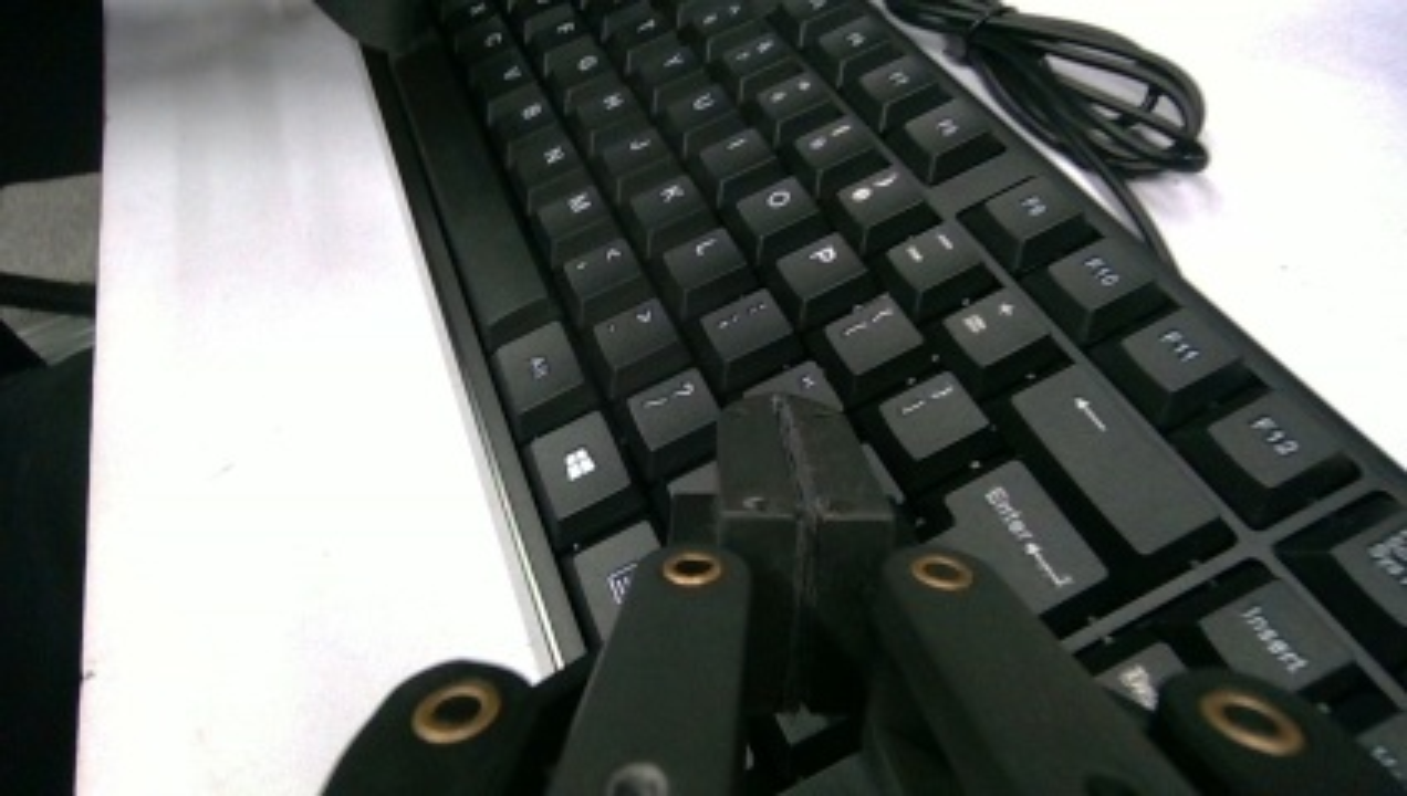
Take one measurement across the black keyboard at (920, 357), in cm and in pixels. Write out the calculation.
Real span ≈ 16.6 cm
Edges: (439, 295), (1327, 410)
Apparent span = √((1327 − 439)² + (410 − 295)²) = 895 px
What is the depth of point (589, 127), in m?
0.175
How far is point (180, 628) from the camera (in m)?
0.144
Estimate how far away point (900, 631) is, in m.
0.061
